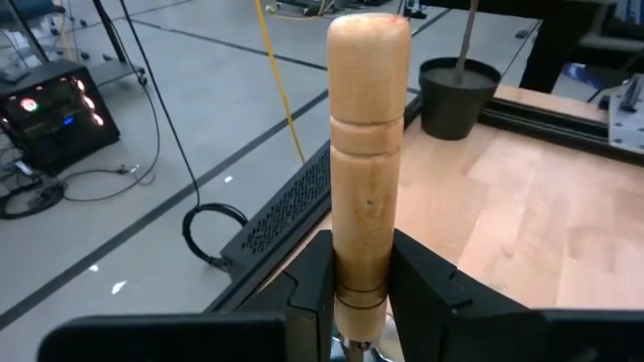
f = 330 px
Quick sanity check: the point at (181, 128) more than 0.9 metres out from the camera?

Yes

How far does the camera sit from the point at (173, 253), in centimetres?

Approx. 141.7 centimetres

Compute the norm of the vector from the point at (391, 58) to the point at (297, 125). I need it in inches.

Approx. 85.1 inches

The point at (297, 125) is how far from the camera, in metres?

Approx. 2.189 metres

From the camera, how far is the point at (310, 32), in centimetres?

Approx. 362.7 centimetres

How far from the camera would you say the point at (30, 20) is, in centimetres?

Approx. 262.4 centimetres

